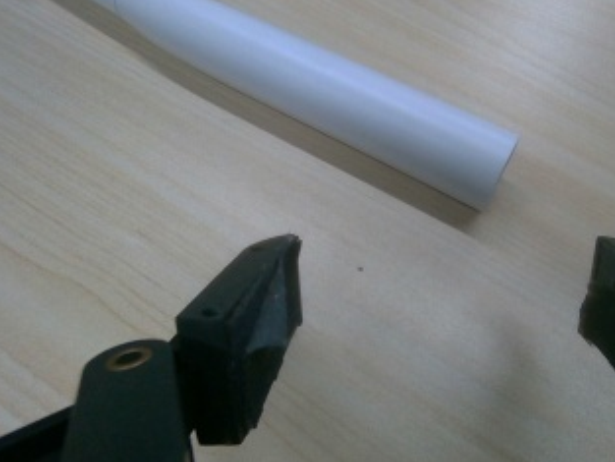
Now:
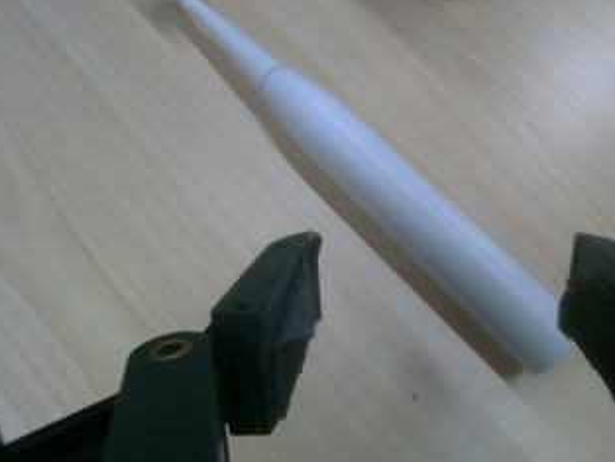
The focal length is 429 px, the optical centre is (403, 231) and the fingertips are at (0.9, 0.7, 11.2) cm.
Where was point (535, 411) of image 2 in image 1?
[496, 250]
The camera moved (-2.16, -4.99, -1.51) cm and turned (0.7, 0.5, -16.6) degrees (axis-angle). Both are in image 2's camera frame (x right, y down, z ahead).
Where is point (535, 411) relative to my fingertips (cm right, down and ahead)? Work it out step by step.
Match in image 1: (496, 250)
Lens distortion: small
Without the rotation = (496, 250) rotated by (-0.7, -0.5, 16.6) degrees = (482, 280)
Disparity in y = 280 - 411 = -131 px
Pixels from centre = 280 - 231 = 49 px
Depth = (focal length * move down - pixels from centre * move ahead) / disparity = (429 * (-4.99) - 49 * (-1.51)) / (-131) = (-2140.71 - (-73.99)) / (-131) = -2066.72 / (-131) = 15.8 cm
Right of the camera = (x - centre x) * depth / focal length = (535 - 403) * 15.8 / 429 = 4.9 cm
Down from the camera = (y - centre y) * depth / focal length = (411 - 231) * 15.8 / 429 = 6.6 cm
Offset = (right, down, depth) - fingertips = (4.9, 6.6, 15.8) - (0.9, 0.7, 11.2) = (4.0, 5.9, 4.6) cm
If I closed now, would that point be between the fingertips? no
